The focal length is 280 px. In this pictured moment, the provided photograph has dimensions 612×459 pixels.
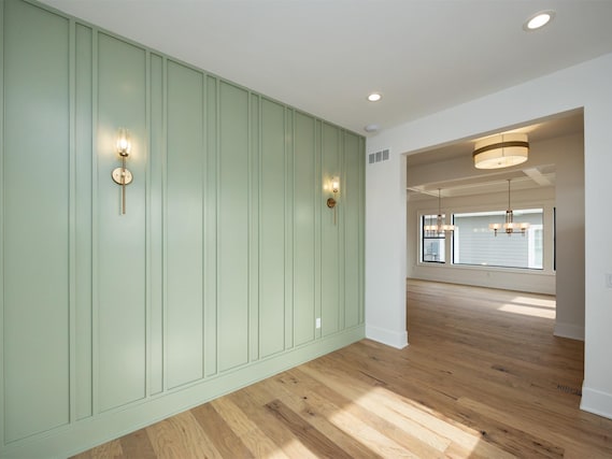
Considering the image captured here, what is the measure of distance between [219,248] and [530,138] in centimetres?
497

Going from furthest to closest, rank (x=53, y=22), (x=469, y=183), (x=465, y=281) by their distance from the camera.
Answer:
(x=465, y=281) → (x=469, y=183) → (x=53, y=22)

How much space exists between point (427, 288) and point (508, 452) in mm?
6792

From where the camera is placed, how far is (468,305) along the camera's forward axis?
610 cm

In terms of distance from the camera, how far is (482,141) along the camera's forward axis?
427cm

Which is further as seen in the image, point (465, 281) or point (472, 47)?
point (465, 281)

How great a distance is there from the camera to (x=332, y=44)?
218cm

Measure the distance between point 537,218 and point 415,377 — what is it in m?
7.80

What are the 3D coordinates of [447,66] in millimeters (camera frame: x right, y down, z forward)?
(1253, -1437, 2404)

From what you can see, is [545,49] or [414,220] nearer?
[545,49]

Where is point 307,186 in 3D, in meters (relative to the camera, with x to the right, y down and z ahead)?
(0.02, -0.52, 3.40)

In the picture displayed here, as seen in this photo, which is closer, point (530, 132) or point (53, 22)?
point (53, 22)

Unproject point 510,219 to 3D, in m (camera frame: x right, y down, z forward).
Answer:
(5.82, -0.27, 7.70)

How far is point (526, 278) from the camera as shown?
761 cm

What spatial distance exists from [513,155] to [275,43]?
3673 mm

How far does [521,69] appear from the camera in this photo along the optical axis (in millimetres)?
2425

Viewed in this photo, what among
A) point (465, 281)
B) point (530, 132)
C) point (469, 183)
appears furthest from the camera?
point (465, 281)

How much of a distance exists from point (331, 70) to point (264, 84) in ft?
2.30

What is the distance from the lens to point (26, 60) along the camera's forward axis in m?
1.83

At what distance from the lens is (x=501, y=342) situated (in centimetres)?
390

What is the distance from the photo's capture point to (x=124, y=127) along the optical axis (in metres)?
2.17

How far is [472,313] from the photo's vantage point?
5467 mm

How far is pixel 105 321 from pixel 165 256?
0.59 metres
